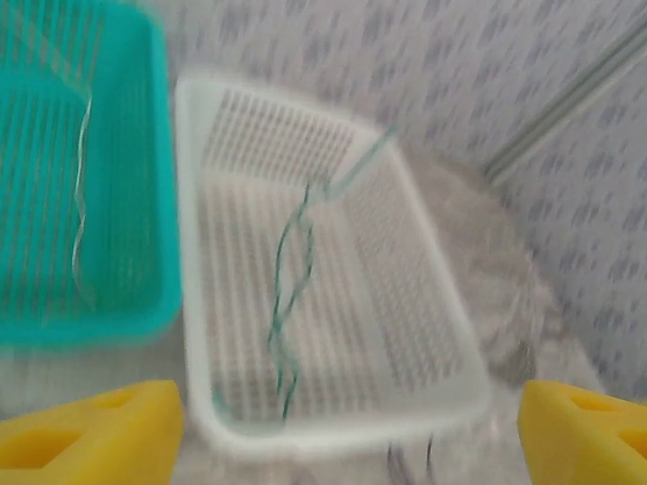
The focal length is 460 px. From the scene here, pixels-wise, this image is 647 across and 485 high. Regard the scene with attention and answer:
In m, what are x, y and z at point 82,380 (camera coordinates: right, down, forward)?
(-0.175, 0.101, 0.338)

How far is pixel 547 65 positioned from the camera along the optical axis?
0.73 metres

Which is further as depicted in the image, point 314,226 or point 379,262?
point 314,226

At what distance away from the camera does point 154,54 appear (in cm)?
41.9

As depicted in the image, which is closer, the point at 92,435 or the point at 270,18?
the point at 92,435

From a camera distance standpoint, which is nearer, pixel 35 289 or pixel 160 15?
pixel 35 289

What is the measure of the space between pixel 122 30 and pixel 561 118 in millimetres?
739

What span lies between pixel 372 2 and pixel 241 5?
163 mm

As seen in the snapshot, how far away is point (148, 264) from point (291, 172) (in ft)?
0.85

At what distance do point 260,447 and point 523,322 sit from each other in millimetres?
517

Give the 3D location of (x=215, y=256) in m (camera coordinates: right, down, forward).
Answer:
(-0.104, 0.013, 0.450)

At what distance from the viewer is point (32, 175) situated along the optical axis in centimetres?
40.5

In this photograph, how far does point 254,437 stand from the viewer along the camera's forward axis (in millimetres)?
272

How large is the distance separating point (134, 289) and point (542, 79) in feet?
2.43

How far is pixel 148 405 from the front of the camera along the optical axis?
0.08 m

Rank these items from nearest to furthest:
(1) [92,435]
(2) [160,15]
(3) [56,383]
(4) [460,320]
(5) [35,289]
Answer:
(1) [92,435] → (3) [56,383] → (5) [35,289] → (4) [460,320] → (2) [160,15]

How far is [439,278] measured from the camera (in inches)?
17.73

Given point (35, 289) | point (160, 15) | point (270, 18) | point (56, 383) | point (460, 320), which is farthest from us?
point (270, 18)

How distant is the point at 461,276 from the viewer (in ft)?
2.13

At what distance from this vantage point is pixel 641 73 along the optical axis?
0.72 meters

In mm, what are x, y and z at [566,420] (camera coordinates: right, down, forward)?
(40, 30, 74)

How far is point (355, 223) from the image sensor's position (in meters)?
0.55

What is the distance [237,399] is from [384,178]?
293 mm
